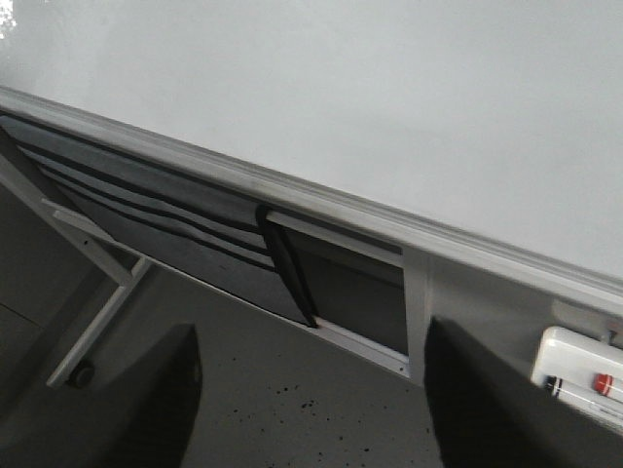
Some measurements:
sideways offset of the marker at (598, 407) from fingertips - 202 millimeters to the right
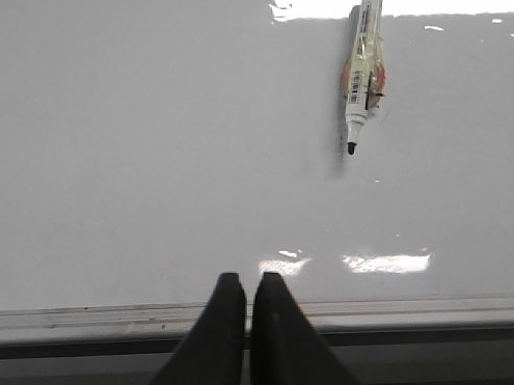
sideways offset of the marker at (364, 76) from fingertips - 80 millimeters to the right
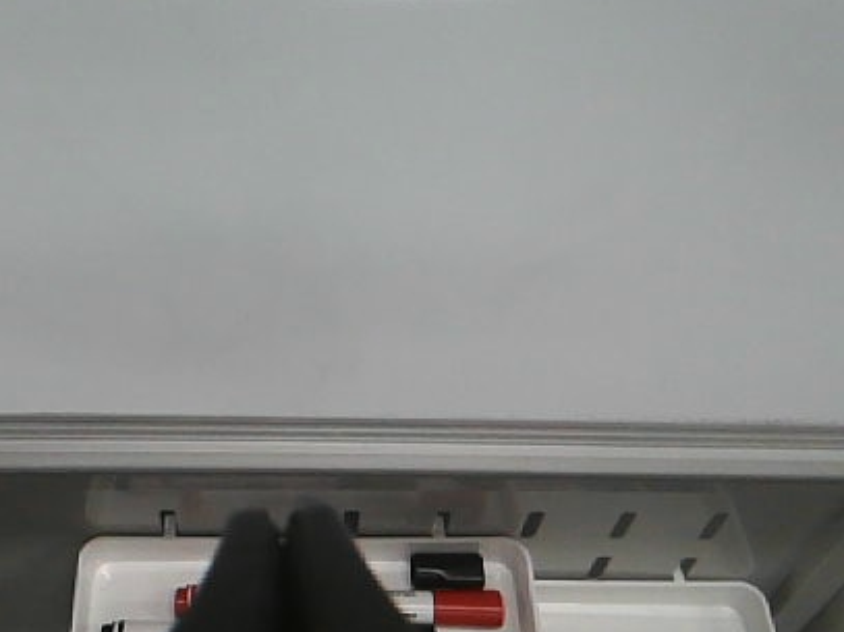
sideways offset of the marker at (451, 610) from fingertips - 73 millimeters to the right
